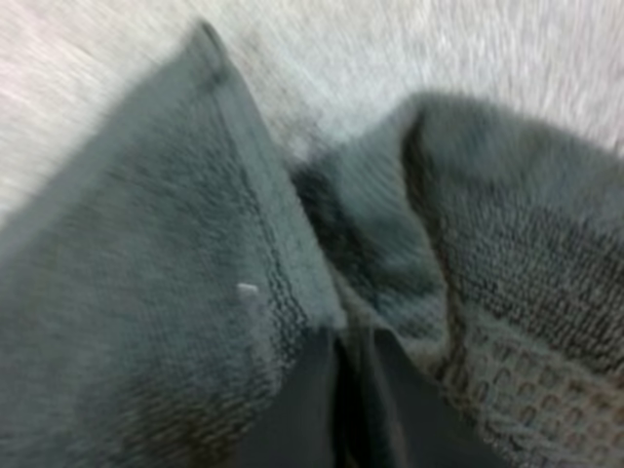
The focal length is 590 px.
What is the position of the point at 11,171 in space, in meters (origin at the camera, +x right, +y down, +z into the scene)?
(-0.091, -0.021, 0.176)

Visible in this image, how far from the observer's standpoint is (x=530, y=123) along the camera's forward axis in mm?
129

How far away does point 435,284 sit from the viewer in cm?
12.4

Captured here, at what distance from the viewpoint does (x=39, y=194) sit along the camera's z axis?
163 mm

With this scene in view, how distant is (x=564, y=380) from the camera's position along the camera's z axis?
116 millimetres

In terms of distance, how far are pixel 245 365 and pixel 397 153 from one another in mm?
56

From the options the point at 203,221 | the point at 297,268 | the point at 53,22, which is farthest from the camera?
the point at 53,22

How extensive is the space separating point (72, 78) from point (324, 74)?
74 mm

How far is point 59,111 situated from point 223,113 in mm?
59

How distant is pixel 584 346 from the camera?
11.8 centimetres

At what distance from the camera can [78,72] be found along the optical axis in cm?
16.9

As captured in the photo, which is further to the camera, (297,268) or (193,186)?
(193,186)

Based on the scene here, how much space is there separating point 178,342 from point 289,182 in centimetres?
4.6

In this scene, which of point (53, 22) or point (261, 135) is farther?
point (53, 22)

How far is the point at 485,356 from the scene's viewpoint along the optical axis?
0.121 m

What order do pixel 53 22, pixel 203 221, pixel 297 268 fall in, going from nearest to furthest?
pixel 297 268 < pixel 203 221 < pixel 53 22

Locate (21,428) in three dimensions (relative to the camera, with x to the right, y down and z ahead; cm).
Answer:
(-7.4, 4.6, 14.8)

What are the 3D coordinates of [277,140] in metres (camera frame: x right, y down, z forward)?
(-0.010, -0.025, 0.146)

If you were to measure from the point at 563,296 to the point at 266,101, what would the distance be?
0.275 feet

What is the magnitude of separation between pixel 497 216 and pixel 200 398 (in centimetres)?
7.6

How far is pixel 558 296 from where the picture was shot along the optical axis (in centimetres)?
12.0

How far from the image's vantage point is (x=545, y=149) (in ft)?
0.405

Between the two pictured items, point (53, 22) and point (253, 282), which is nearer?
point (253, 282)
